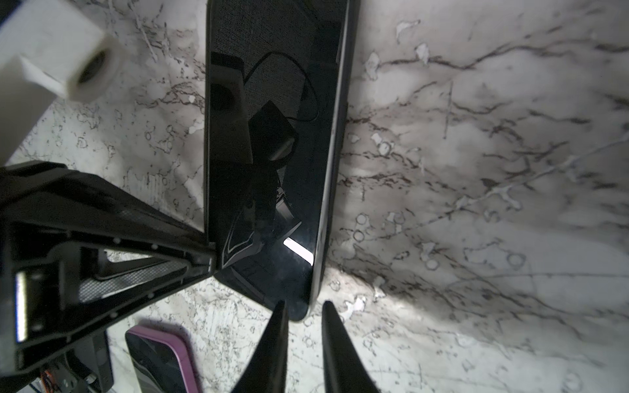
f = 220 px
With respect to the gripper tips, the lateral displacement of the phone seen at (158, 351) is 11.6 cm to the left.
Measured from the camera, the phone seen at (158, 351) is 17.5 cm away.
The end-effector-frame vertical offset from the gripper line to the phone seen at (158, 351) comes out to 9.9 cm down.
